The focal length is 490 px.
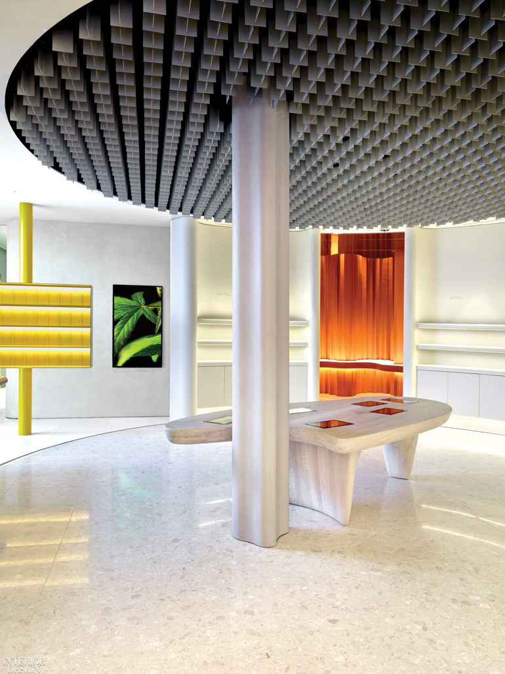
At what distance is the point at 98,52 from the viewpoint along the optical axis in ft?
9.03

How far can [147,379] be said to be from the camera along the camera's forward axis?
8.26 m

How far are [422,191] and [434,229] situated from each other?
3095 mm

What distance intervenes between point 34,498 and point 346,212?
15.4 ft

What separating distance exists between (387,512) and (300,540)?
0.89 meters

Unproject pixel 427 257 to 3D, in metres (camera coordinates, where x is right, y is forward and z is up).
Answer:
(2.91, 8.16, 1.32)

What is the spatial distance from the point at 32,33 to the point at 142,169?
2387 mm

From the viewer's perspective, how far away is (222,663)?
6.79 ft

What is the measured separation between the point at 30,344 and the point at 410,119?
5.08 meters

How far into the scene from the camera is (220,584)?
2.74 m

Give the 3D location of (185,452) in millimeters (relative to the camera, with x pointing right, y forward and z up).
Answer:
(-796, 5805, -1366)

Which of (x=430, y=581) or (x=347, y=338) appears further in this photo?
(x=347, y=338)

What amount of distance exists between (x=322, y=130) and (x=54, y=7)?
198 cm

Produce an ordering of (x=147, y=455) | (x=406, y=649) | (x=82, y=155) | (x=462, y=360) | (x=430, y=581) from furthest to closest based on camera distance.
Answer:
(x=462, y=360) → (x=147, y=455) → (x=82, y=155) → (x=430, y=581) → (x=406, y=649)

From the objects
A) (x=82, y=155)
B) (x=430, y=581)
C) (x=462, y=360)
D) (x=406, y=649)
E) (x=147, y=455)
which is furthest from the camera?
(x=462, y=360)

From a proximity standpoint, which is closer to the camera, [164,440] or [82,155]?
[82,155]

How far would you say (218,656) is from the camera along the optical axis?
212 centimetres

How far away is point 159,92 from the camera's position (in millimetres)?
3209

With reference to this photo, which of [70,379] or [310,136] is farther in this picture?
[70,379]

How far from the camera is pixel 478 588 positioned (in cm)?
270

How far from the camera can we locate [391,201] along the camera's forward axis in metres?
5.61

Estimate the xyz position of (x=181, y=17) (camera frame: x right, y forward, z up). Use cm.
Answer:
(-36, 250, 163)

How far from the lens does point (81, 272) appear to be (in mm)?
8031
